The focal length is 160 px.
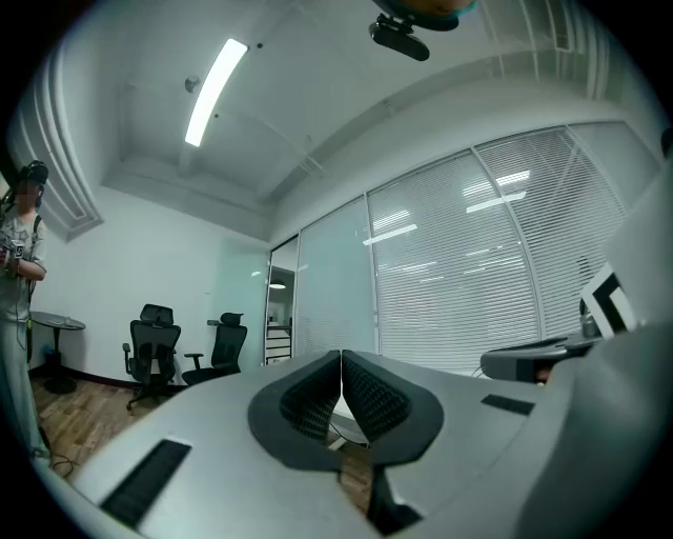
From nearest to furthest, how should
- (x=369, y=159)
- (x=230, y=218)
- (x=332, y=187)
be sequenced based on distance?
(x=369, y=159) < (x=332, y=187) < (x=230, y=218)

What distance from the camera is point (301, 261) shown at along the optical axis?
201.9 centimetres

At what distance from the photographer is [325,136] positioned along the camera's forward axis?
1.713 m

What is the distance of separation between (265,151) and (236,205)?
3.616ft

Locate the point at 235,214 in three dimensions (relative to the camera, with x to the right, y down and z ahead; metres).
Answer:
(-1.838, -0.998, 2.419)

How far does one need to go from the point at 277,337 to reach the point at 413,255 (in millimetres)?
2537

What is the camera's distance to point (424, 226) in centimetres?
111.0

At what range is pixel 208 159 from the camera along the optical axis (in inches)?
72.40

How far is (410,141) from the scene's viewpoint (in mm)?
1261

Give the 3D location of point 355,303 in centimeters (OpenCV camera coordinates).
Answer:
(14.3, 28.7, 136.7)

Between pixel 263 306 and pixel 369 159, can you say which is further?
pixel 263 306

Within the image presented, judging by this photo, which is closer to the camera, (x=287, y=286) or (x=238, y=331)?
(x=238, y=331)

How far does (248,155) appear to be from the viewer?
6.456 ft

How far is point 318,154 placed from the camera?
209.1 centimetres

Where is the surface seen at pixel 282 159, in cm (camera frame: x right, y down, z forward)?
(-87.6, -170.9, 206.9)

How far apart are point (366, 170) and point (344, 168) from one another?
0.396 metres

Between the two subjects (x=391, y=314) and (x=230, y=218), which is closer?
(x=391, y=314)

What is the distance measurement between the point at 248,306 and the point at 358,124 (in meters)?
3.098

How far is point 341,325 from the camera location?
1.421 m

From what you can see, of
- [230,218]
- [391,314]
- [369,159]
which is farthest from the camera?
[230,218]

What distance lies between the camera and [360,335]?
4.189ft

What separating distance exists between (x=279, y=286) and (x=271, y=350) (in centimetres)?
112.0

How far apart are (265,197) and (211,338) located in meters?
2.555
